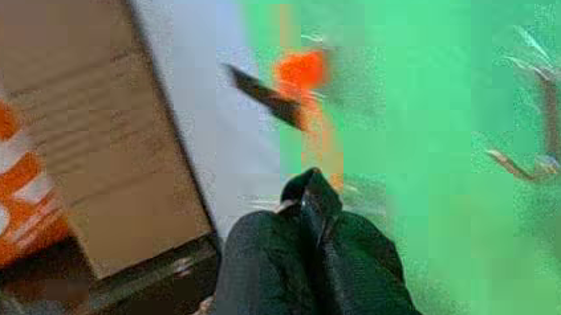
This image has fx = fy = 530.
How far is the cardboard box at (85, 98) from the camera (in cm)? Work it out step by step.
Real span ≈ 15.4 cm
Endpoints: (23, 121), (154, 74)
Span in the image = sqrt((154 - 23)^2 + (121 - 74)^2) = 139 px
Distance from the camera = focal length * real span / span in the image = 530 * 15.4 / 139 = 58.7 cm
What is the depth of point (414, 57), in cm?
16.1
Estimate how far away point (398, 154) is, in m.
0.191
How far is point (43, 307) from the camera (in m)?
0.676
